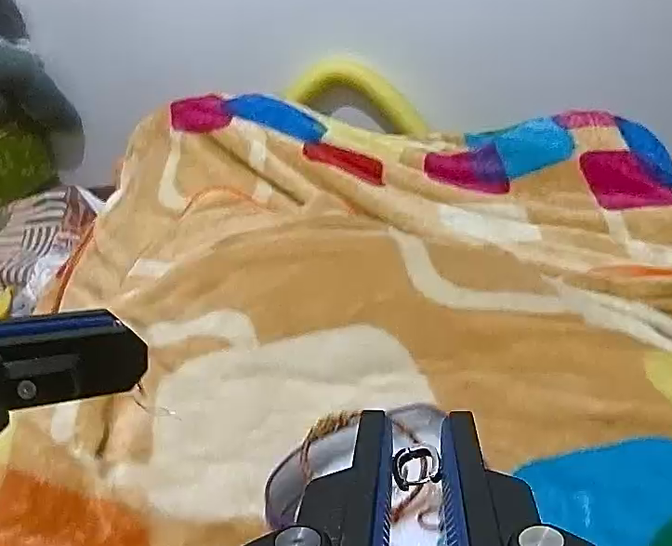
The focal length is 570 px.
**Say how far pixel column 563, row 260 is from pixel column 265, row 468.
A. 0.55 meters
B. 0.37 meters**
B.

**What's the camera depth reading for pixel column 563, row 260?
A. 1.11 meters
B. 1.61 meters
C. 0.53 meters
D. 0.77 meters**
C.

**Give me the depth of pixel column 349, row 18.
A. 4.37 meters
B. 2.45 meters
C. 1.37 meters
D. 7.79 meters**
C.

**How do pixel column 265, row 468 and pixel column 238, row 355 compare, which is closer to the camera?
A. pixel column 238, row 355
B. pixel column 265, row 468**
B.

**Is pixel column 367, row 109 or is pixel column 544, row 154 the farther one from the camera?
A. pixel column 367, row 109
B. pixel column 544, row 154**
A.

